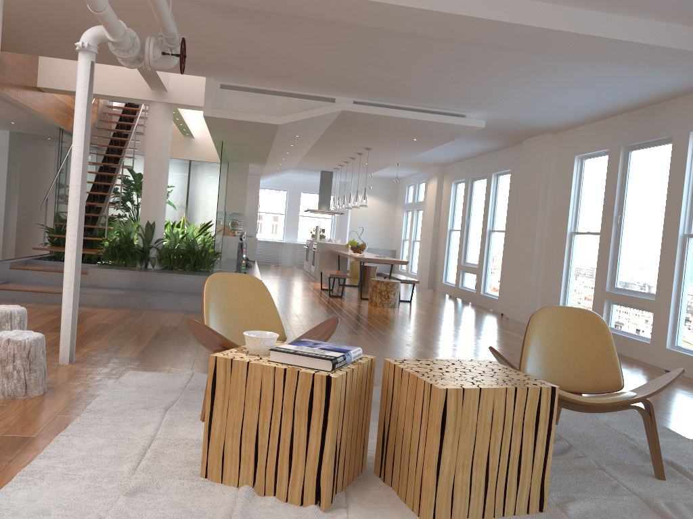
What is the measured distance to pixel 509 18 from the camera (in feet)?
13.7

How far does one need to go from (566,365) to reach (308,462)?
1.81 meters

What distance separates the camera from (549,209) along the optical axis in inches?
331

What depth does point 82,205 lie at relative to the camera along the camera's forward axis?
4.12m

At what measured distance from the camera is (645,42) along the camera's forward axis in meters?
4.37

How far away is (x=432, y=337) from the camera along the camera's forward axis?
660 centimetres

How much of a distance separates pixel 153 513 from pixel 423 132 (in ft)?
22.5

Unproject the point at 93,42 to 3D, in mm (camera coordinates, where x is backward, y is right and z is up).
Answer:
(-3986, -1683, 1445)

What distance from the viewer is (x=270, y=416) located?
2320mm

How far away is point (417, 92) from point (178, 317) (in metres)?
3.62

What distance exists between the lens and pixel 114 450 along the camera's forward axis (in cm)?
267

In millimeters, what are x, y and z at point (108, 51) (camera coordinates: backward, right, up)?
(-6140, -2433, 2136)

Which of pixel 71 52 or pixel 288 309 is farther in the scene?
pixel 288 309

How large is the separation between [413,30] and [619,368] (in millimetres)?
2816

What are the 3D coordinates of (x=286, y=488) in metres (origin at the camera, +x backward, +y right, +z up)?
(-2.30, -0.23, -0.88)

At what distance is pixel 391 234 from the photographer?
1700cm

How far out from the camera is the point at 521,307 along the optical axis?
28.7 ft

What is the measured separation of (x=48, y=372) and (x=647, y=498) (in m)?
3.47

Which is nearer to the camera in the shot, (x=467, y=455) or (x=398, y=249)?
(x=467, y=455)

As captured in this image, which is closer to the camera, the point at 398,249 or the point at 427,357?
the point at 427,357

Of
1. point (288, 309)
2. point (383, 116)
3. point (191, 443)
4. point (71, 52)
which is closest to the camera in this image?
point (191, 443)

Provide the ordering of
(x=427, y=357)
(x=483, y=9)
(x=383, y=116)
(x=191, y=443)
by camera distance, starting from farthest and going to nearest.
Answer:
(x=383, y=116), (x=427, y=357), (x=483, y=9), (x=191, y=443)

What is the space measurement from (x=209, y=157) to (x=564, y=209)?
7.20 metres
